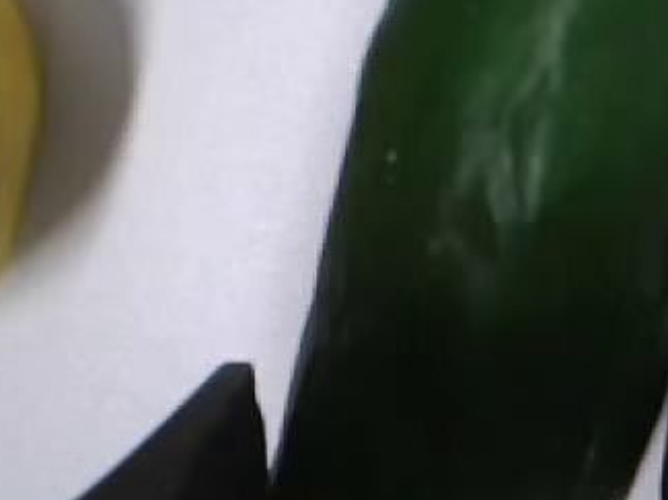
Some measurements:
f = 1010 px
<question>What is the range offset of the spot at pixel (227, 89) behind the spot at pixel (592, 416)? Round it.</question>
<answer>Looks like 4 cm.</answer>
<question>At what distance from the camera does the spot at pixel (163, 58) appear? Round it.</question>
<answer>Depth: 15 cm.</answer>
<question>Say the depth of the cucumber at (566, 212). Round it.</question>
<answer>I'd estimate 9 cm.</answer>
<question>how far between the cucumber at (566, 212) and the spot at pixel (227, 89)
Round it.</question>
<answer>The distance is about 7 cm.</answer>
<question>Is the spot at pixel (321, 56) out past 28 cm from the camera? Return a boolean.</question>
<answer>False</answer>
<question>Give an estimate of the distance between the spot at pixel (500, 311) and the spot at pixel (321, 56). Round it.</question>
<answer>Looks like 6 cm.</answer>
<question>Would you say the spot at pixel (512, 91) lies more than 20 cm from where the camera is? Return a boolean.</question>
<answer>False</answer>
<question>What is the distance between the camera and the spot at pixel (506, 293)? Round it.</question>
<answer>It's 10 cm away.</answer>
